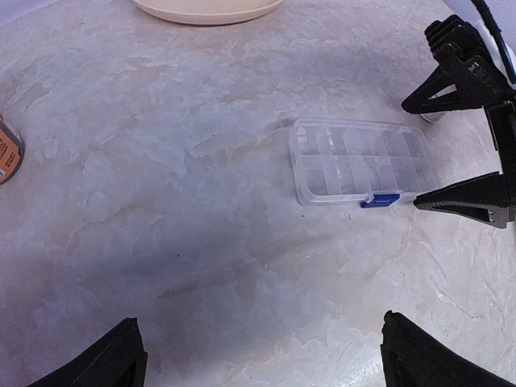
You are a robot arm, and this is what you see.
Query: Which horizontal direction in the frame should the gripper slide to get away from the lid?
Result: Left.
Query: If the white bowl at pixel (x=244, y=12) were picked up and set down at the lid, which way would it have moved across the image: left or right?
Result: Right.
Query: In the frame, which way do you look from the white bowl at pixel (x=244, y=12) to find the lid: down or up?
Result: Down.
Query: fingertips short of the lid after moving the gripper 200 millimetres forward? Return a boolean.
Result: False
